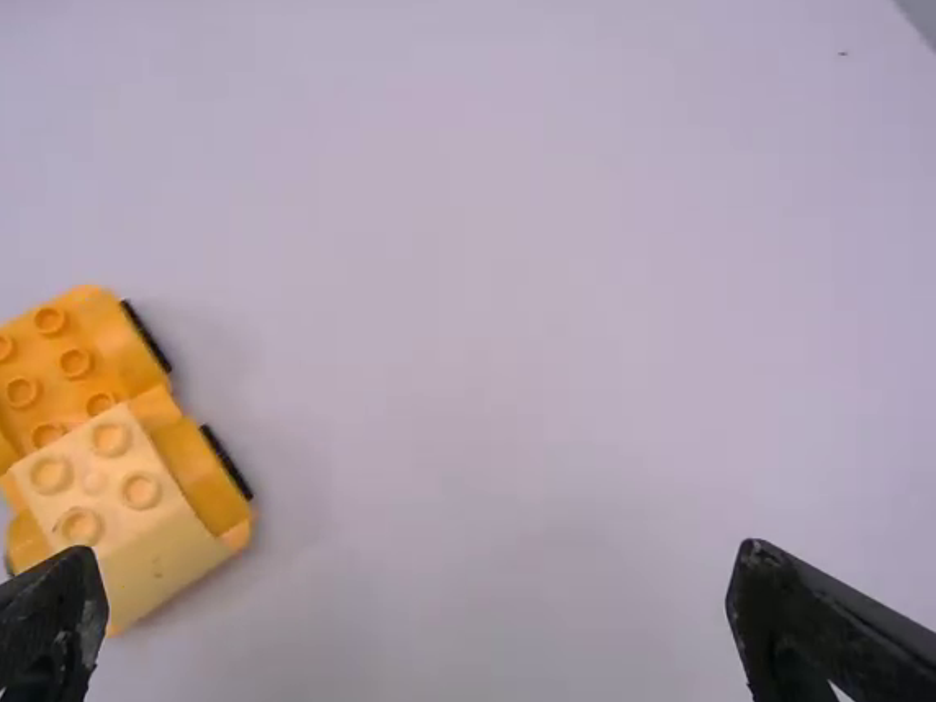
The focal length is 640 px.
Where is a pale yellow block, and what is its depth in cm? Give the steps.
Pixel: (102, 491)
Edges: (60, 439), (171, 595)
Apparent size = √((171 − 60)² + (595 − 439)²) = 191 px
Actual size ≈ 5.0 cm
Distance from the camera = focal length × actual size ÷ apparent size = 640 × 5.0 ÷ 191 = 16.8 cm
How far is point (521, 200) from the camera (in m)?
0.254
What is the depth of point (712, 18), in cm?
30.6
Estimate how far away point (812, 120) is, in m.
0.292
